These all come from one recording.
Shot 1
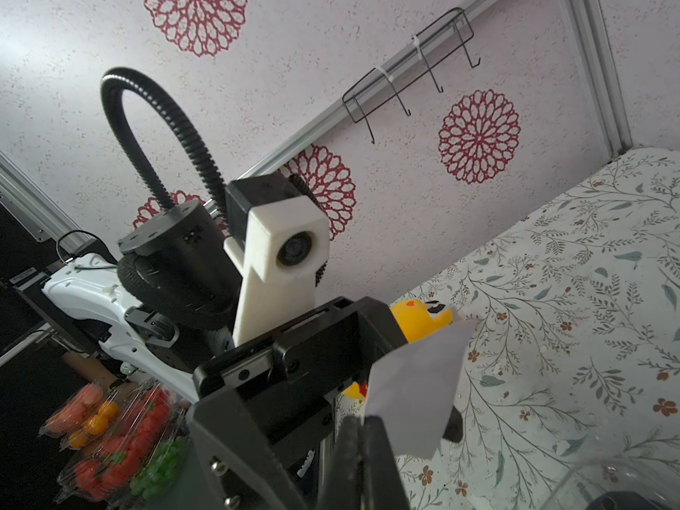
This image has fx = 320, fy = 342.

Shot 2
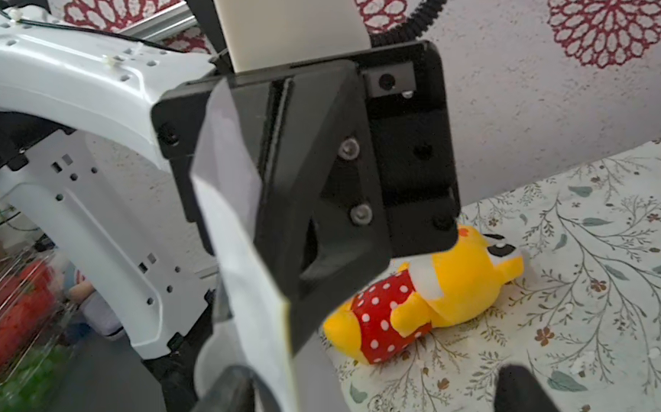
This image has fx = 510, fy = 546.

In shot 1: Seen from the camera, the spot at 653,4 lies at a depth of 44.2 cm.
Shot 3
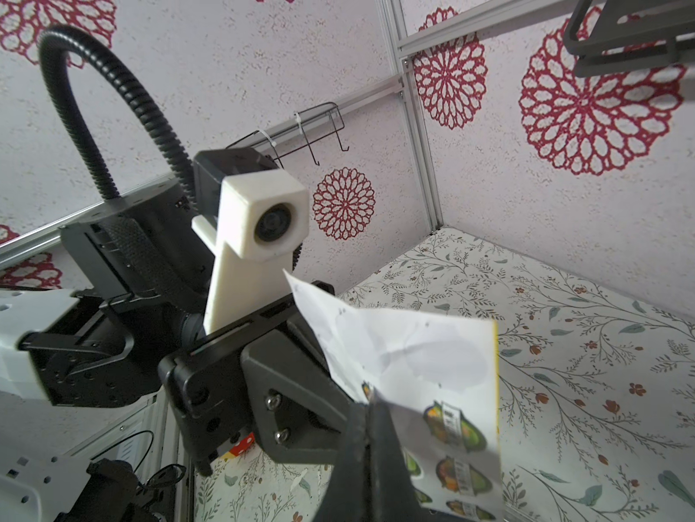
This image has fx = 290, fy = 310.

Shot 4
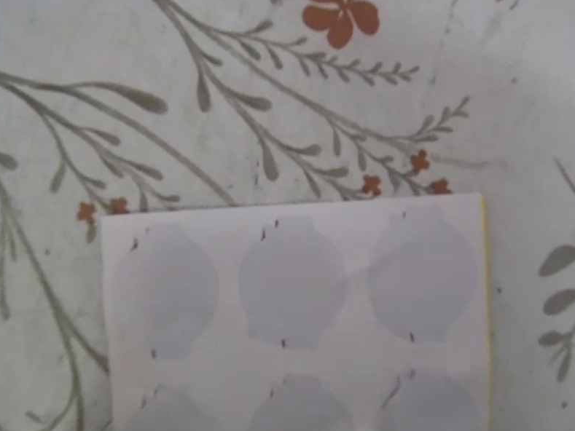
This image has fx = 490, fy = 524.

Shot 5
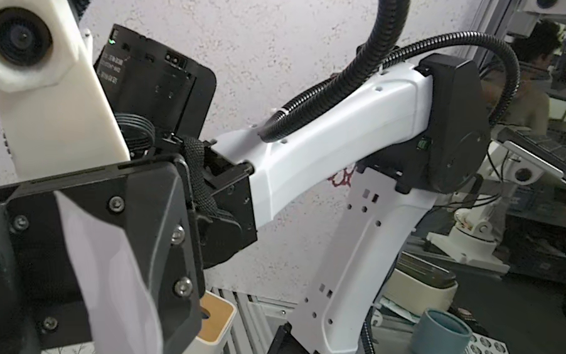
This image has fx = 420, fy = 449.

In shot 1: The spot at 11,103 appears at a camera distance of 61.3 cm.
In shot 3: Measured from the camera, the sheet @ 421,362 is 8.1 cm away.
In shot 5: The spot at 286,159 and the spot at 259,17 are 45.6 cm apart.
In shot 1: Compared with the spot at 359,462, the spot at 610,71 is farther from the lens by 48.4 cm.
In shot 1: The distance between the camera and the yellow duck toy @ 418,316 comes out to 48.0 cm.
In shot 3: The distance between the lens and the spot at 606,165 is 40.5 cm.
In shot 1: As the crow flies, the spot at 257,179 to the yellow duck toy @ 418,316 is 39.4 cm.
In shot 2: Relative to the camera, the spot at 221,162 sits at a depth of 12.5 cm.
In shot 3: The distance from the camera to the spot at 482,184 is 64.2 cm.
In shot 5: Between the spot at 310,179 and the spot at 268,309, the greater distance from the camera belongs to the spot at 268,309.
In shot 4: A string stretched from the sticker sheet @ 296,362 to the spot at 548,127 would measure 6.4 cm.
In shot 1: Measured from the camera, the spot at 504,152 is 64.7 cm away.
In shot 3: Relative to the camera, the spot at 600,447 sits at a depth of 31.3 cm.
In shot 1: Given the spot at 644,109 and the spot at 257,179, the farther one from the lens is the spot at 644,109.
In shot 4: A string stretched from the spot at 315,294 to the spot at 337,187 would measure 2.0 cm.
